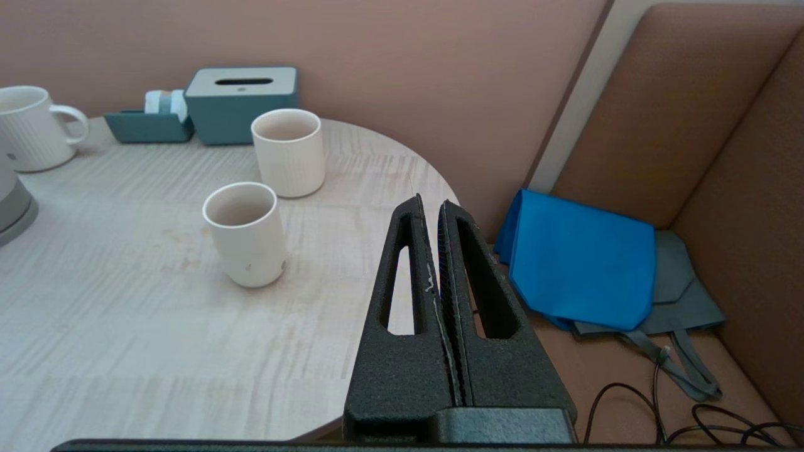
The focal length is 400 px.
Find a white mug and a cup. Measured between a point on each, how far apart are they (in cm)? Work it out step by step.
White mug: pixel (241, 209), depth ≈ 44.7 cm
Cup: pixel (38, 143), depth ≈ 58.3 cm
Offset in the image plane ≈ 37.0 cm
Depth offset = 58.3 - 44.7 = 13.6 cm
Straight-line distance = √(offset in the image plane² + depth offset²) = √(37.0² + 13.6²) = 39.4 cm
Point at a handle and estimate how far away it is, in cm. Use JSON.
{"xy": [57, 108], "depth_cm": 58.9}
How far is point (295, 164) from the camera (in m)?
0.549
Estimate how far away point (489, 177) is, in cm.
92.7
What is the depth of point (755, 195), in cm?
70.9
